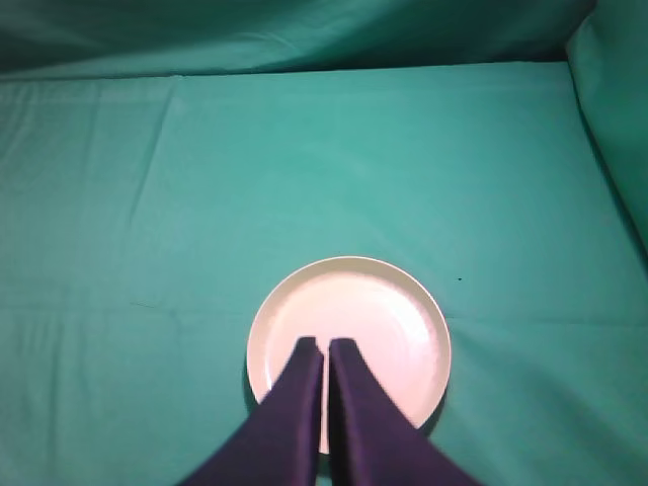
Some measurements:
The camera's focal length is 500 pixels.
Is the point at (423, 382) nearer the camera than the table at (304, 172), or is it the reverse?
point at (423, 382)

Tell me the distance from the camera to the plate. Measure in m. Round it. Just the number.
0.48

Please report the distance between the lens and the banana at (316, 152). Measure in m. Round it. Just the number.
Not in view.

